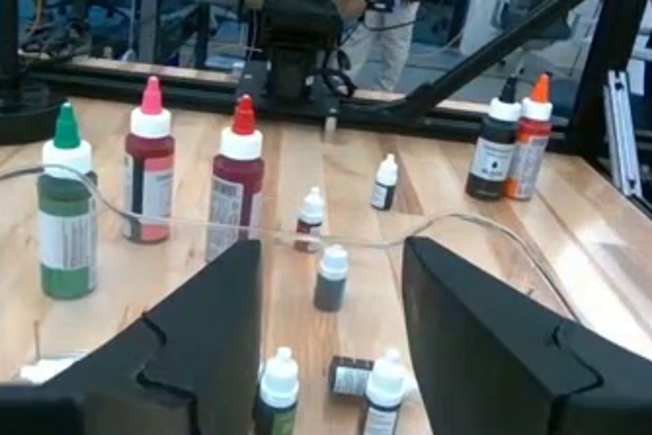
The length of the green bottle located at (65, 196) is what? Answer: 4.7 in, roughly.
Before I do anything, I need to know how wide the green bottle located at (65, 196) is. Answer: I'd put it at 1.2 in.
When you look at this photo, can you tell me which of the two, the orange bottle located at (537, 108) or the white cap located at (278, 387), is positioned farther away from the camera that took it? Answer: My answer is the orange bottle.
